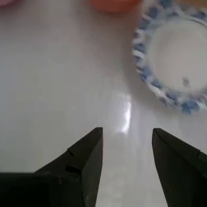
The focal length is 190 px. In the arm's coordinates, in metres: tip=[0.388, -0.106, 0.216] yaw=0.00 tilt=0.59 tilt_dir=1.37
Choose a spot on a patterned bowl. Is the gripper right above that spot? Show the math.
Patterned bowl: at (194, 57)
Going straight down, the gripper lands at: (98, 142)
Offset right in the picture ~ 0.167 m
Offset up in the picture ~ 0.148 m
Picture right, in the arm's axes = (cos(yaw), sin(yaw)) = (cos(0.00), sin(0.00)) = (1.000, 0.000)
Picture up, in the arm's axes = (-sin(yaw), cos(yaw)) = (0.000, 1.000)
Move = offset right * picture right + offset up * picture up = 0.167 * (1.000, 0.000) + 0.148 * (0.000, 1.000) = (0.167, 0.148) m
Target = tip + move = (0.388, -0.106) + (0.167, 0.148) = (0.555, 0.042) m
Length of the move = sqrt(0.167**2 + 0.148**2) = 0.223 m
Lined up (within 0.02 m)? 0.223 >= 0.02, so no
